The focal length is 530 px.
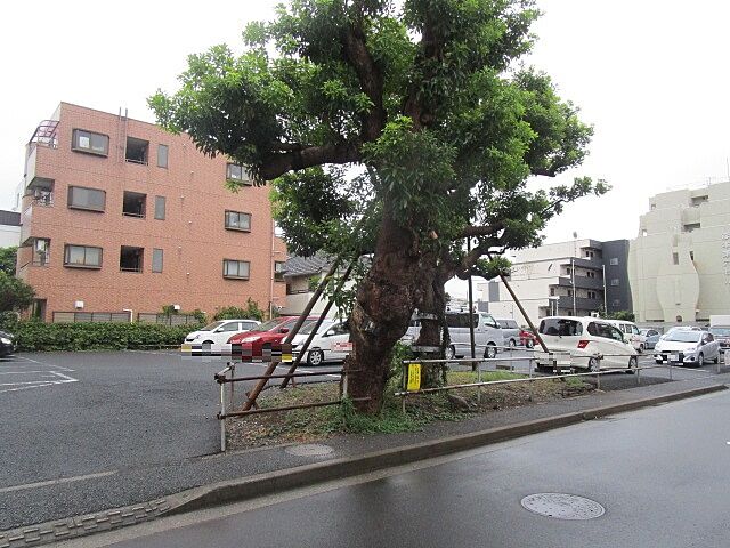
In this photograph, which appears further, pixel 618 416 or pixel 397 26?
pixel 618 416

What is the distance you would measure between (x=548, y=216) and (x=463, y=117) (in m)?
6.91

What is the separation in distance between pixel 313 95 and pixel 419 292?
125 inches

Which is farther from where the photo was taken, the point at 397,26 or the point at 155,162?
the point at 155,162

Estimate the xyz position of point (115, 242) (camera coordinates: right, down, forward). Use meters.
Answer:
(-12.92, -1.63, 27.25)

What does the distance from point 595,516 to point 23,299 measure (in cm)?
2580

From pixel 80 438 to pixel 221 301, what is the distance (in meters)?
24.5

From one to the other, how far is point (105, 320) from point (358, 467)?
2413 cm

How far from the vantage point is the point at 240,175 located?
32344 millimetres

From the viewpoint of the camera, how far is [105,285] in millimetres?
26703

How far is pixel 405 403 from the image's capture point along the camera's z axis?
8680 mm

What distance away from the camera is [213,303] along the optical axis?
100 ft

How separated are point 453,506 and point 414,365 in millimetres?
3525

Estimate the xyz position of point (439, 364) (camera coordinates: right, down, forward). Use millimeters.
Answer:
(1476, 1792, 10391)

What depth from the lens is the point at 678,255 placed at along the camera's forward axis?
197 feet

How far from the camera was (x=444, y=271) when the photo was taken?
11.6m

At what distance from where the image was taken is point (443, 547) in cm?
398

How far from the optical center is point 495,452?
23.3 feet

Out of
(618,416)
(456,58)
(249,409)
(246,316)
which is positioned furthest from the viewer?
(246,316)

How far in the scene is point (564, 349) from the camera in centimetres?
1603

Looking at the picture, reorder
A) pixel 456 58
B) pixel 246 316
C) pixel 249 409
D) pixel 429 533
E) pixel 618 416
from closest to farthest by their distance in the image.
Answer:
pixel 429 533 → pixel 456 58 → pixel 249 409 → pixel 618 416 → pixel 246 316

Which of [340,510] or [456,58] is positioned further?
[456,58]

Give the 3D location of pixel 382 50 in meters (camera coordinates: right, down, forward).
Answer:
(0.25, -3.13, 7.37)
